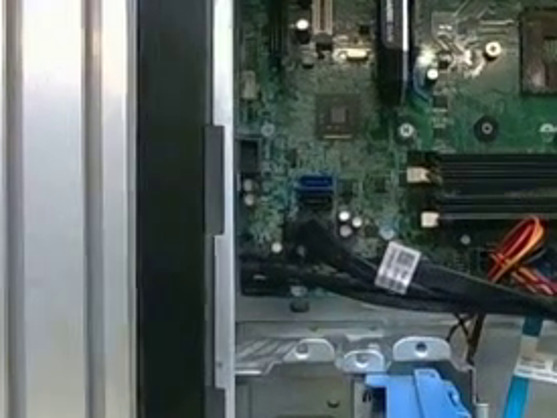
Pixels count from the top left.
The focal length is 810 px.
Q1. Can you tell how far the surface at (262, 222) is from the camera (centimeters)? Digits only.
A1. 38.6

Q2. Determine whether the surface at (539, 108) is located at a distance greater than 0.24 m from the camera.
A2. Yes

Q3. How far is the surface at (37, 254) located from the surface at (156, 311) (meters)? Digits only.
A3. 0.205

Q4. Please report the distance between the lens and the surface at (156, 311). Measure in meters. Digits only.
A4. 0.230

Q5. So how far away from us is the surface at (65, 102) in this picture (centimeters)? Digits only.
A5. 42.2

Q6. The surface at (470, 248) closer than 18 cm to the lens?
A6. No

